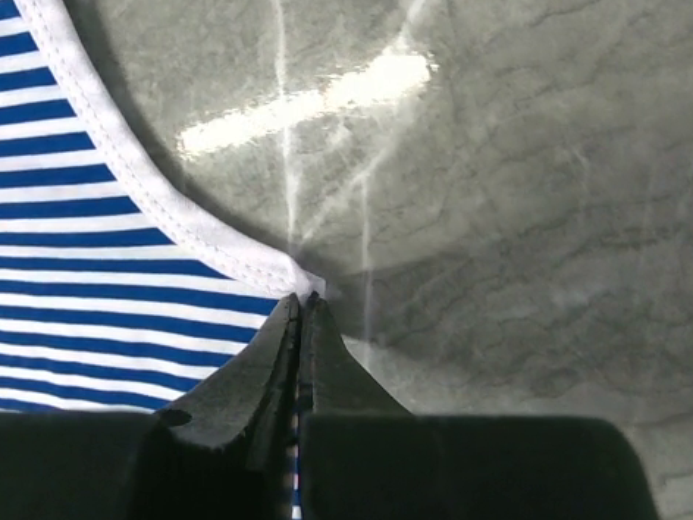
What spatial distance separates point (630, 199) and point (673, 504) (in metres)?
0.073

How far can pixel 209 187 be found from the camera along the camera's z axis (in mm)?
152

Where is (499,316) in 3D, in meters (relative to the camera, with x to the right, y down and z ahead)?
(0.035, 0.013, 0.135)

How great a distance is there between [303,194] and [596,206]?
2.62 inches

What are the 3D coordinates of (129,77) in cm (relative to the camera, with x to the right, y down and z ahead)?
(-5.8, -4.9, 14.9)

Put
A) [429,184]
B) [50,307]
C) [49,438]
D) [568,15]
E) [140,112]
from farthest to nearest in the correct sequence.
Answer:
[50,307]
[140,112]
[429,184]
[568,15]
[49,438]

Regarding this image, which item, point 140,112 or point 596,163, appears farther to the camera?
point 140,112

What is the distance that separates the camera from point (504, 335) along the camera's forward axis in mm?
137

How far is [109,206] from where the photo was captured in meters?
0.159

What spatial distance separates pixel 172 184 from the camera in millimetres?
155

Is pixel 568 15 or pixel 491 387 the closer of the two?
pixel 568 15

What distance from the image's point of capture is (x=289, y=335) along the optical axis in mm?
115

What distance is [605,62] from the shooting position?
0.111m

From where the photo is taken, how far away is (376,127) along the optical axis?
5.14 inches

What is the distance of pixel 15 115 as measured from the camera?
6.25 inches

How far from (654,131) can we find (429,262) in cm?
5.3

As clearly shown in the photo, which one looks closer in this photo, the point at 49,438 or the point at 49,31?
the point at 49,438

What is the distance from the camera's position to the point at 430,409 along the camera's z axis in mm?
150

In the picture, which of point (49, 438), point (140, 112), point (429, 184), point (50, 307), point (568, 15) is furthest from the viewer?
point (50, 307)

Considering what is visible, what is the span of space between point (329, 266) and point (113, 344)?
8.0 cm

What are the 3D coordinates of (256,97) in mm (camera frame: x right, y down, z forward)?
(-22, -40, 138)

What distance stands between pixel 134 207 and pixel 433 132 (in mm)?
84

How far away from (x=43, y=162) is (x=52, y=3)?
1.72 inches
